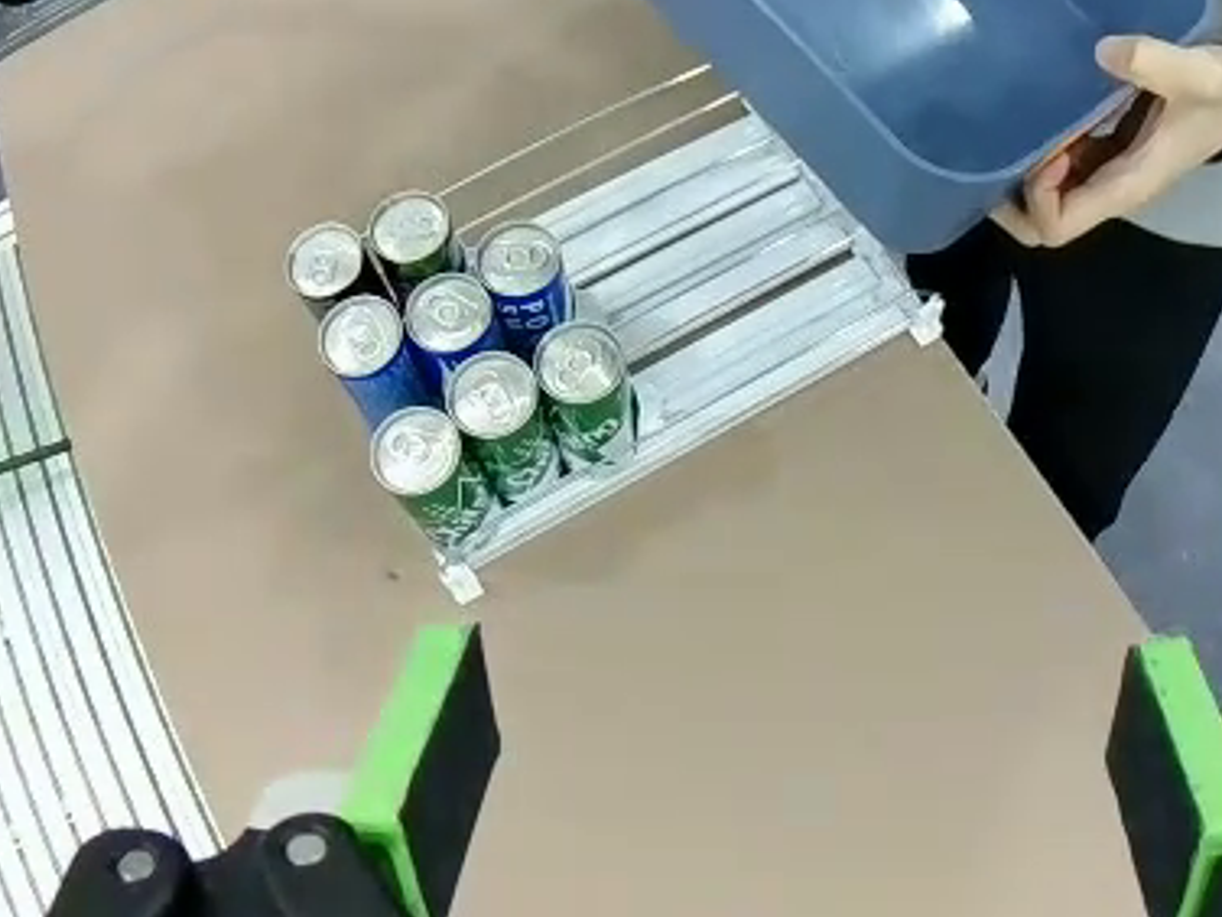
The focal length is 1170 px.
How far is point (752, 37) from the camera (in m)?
0.550
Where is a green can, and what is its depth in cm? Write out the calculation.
Location: (492, 401)
Edge pixels: (465, 443), (541, 408)
Size in pixels = √((541 - 465)² + (443 - 408)²) = 84 px
True size ≈ 4.7 cm
Distance = focal length × true size / size in pixels = 1170 × 4.7 / 84 = 65.5 cm
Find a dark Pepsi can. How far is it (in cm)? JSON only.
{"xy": [368, 356], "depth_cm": 64.4}
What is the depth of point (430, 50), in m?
0.916
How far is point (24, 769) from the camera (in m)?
0.772
